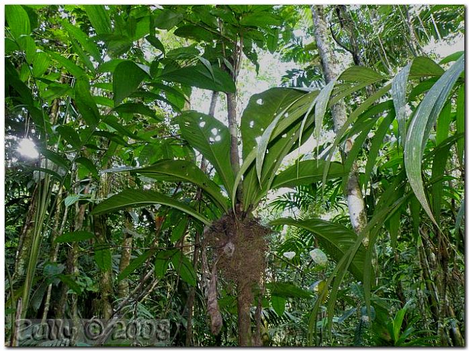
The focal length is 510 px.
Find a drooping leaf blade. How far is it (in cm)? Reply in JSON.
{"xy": [424, 129], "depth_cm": 164.9}
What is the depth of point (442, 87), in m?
1.705
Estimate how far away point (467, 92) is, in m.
2.398
